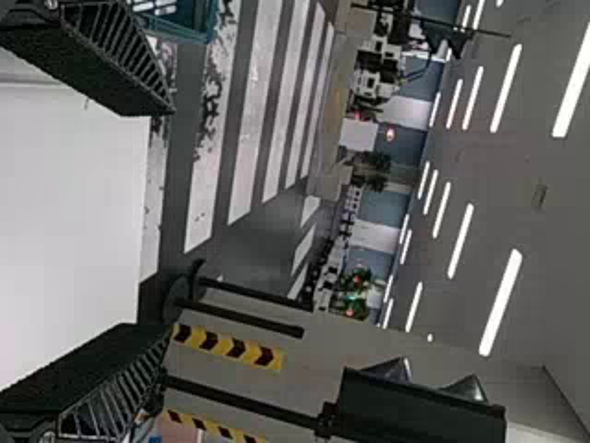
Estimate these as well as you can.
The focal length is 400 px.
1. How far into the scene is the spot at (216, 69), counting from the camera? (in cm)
252.1 centimetres
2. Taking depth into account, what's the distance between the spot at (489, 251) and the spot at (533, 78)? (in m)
2.177 metres
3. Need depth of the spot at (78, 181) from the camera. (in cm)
52.3 centimetres
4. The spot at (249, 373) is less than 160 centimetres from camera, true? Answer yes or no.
No
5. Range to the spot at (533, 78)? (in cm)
464.8 centimetres
